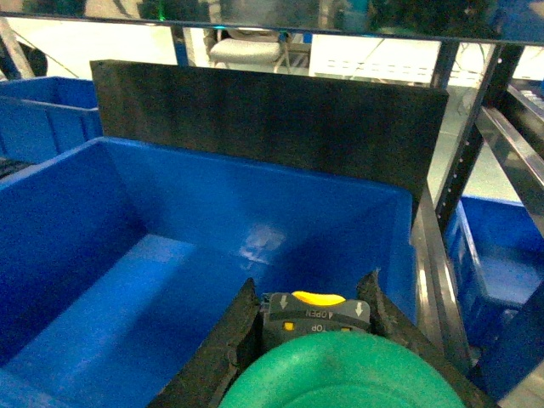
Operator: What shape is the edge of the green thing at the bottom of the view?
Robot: Its visible edge is rounded, like part of a circle.
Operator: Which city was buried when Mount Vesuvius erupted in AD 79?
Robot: Pompeii was buried by that eruption, along with nearby towns such as Herculaneum.
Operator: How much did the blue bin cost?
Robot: I can't tell its price from the photo.
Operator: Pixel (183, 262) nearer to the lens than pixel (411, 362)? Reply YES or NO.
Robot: NO
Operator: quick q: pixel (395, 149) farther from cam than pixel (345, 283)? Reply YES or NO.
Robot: NO
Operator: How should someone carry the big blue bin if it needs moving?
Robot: Hold it firmly with both hands on opposite sides and keep it level.
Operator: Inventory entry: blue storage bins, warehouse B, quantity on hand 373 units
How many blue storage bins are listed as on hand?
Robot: 373 units
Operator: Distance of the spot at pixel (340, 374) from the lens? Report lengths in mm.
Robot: 61 millimeters
